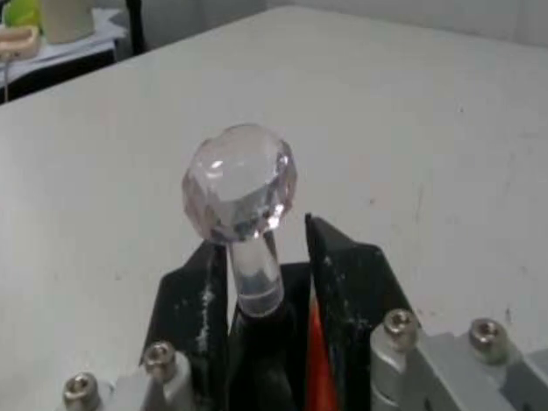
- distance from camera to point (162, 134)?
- It's roughly 293 millimetres from the lens.
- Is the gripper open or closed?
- It is partly open, with a gap between its two fingers.
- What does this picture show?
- A clear, faceted ball on a short clear stem sits between two black gripper fingers above a pale tabletop, with a few items in the far left corner.
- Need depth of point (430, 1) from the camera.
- About 397 millimetres from the camera.
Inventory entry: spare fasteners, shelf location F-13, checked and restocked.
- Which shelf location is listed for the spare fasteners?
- Shelf F-13
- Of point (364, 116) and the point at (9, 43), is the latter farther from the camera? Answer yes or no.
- Yes
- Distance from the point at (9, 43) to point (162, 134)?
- About 448 millimetres apart.
